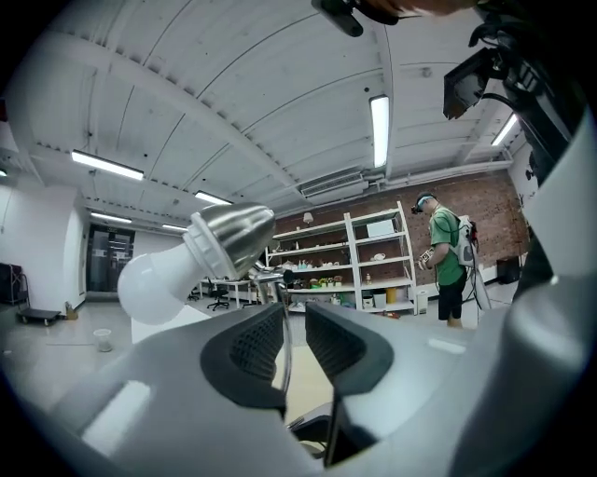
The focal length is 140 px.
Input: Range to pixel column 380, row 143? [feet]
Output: 4.9
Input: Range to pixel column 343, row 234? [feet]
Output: 10.8
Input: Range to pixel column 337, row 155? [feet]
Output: 7.5
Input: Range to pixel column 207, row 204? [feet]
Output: 11.6
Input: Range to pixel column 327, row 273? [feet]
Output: 10.9
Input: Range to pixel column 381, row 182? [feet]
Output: 8.5
